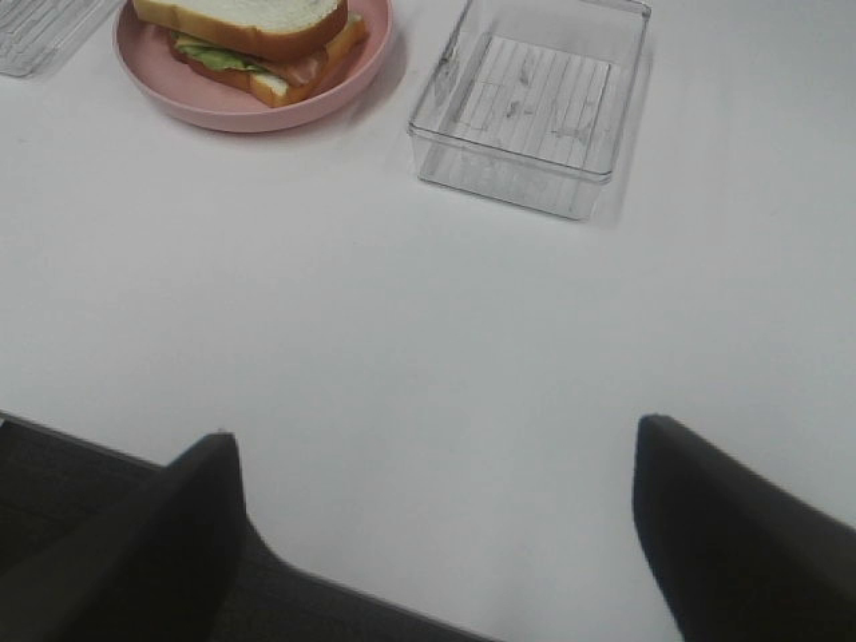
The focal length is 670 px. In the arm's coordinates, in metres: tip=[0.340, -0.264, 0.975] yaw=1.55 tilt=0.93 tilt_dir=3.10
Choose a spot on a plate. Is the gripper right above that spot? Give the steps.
Plate: at (189, 96)
Where the gripper would land: (401, 627)
Offset right in the image ≈ -0.156 m
Offset up in the image ≈ 0.342 m
Image right, in the arm's axes = (cos(yaw), sin(yaw)) = (cos(1.55), sin(1.55)) = (0.021, 1.000)
Image up, in the arm's axes = (-sin(yaw), cos(yaw)) = (-1.000, 0.021)
Move = offset right · image right + offset up · image up = -0.156 · (0.021, 1.000) + 0.342 · (-1.000, 0.021) = (-0.345, -0.149) m
Target = tip + move = (0.340, -0.264) + (-0.345, -0.149) = (-0.005, -0.413) m
Distance to move = √((-0.345)² + (-0.149)²) = 0.376 m
Lined up (within 0.02 m)? 0.376 ≥ 0.02, so no
